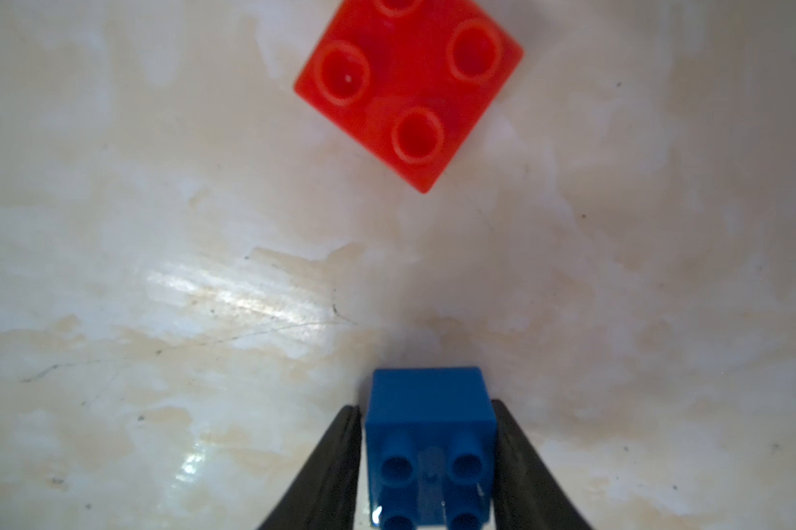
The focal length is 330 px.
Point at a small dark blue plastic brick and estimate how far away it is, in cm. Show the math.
Position in the image: (429, 416)
Edges: (367, 454), (494, 451)
Apparent size = sqrt((494 - 367)^2 + (454 - 451)^2) = 127 px
True size ≈ 3.1 cm
Depth = focal length * true size / apparent size = 330 * 3.1 / 127 = 8.1 cm
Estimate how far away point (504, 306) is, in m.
0.093
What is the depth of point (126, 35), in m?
0.076
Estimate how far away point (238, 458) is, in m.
0.102
